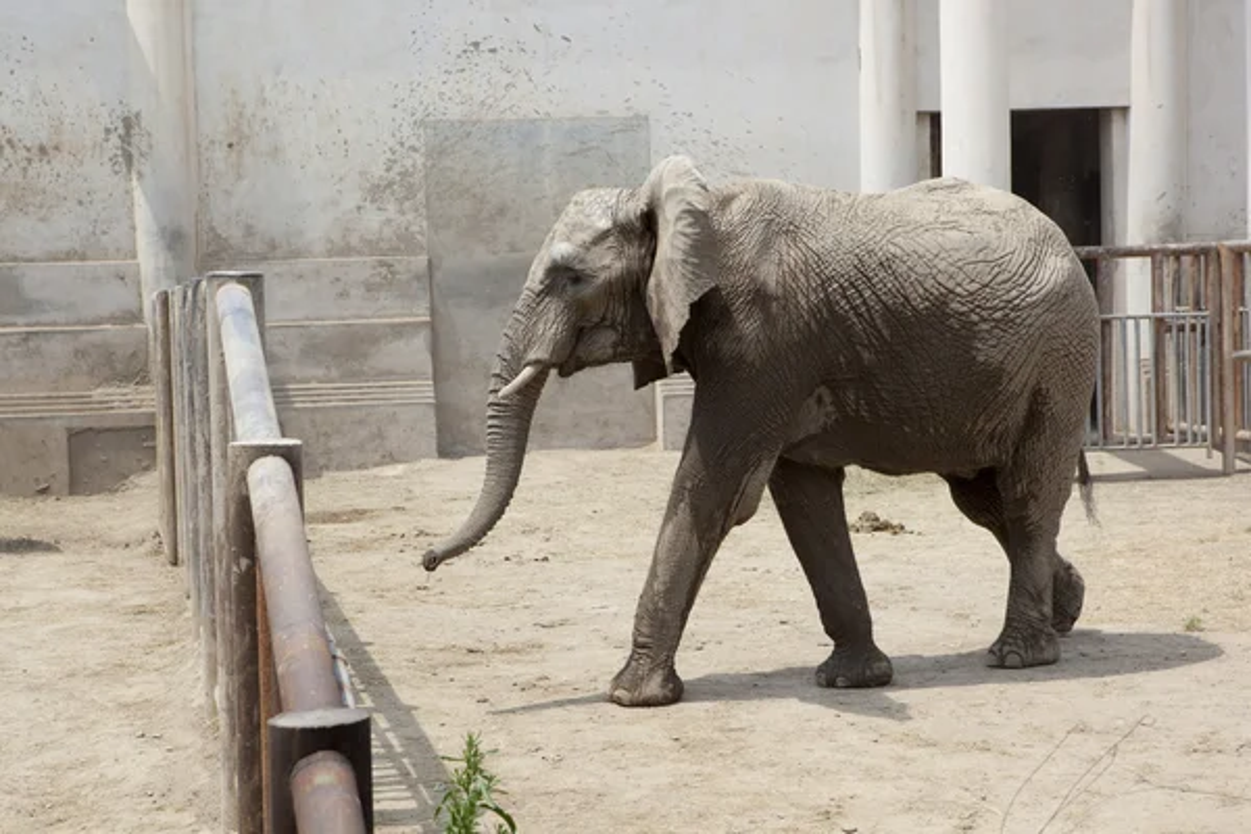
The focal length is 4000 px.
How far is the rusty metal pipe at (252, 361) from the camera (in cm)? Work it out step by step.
Edge pixels: (226, 282), (258, 440)
Physical span ≈ 34.4 cm
Span in pixels = √((258 − 226)² + (440 − 282)²) = 161 px
Depth = focal length × physical span ÷ span in pixels = 4000 × 34.4 ÷ 161 = 854.7 cm
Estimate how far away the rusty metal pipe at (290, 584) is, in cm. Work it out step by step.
Edge pixels: (265, 456), (314, 709)
Physical span ≈ 31.1 cm
Span in pixels = √((314 − 265)² + (709 − 456)²) = 258 px
Depth = focal length × physical span ÷ span in pixels = 4000 × 31.1 ÷ 258 = 482.2 cm
